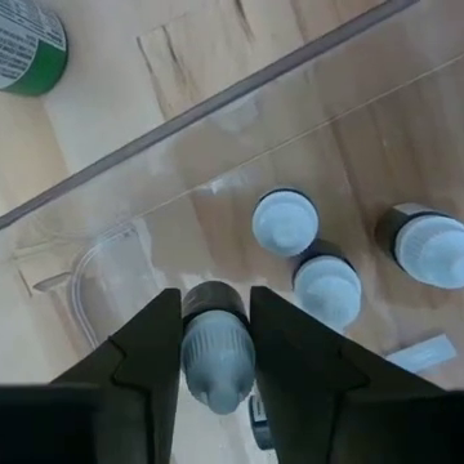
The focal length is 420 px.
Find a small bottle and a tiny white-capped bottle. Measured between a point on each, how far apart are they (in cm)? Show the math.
Small bottle: at (431, 244), depth ~ 10.2 cm
Tiny white-capped bottle: at (285, 217), depth ~ 10.9 cm
Gap across the image ~ 3.5 cm
Depth gap = 10.9 - 10.2 = 0.7 cm
Distance = sqrt(gap across the image**2 + depth gap**2) = sqrt(3.5**2 + 0.7**2) = 3.6 cm
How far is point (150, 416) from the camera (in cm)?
6.1
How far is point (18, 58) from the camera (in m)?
0.132
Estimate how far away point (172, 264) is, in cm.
16.3
